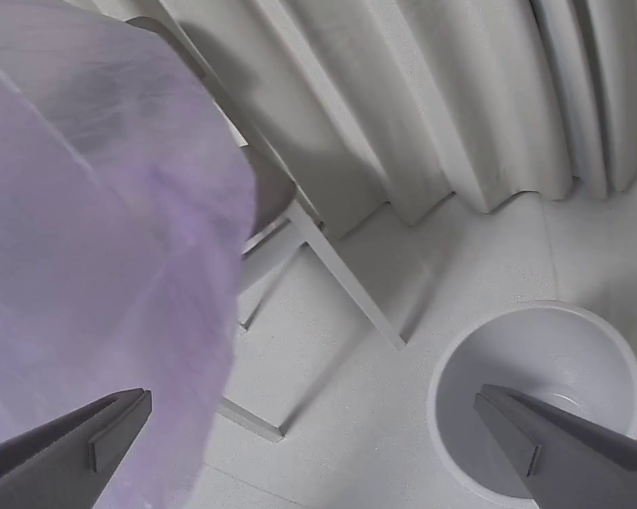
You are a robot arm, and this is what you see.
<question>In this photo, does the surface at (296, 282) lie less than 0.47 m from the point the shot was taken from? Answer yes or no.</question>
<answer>No.</answer>
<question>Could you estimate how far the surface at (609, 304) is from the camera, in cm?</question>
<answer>52</answer>
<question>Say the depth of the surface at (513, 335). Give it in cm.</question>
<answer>42</answer>
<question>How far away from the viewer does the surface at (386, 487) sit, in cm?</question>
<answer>54</answer>
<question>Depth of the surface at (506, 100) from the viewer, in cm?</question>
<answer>61</answer>
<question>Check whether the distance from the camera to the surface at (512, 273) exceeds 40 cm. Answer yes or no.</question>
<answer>Yes.</answer>
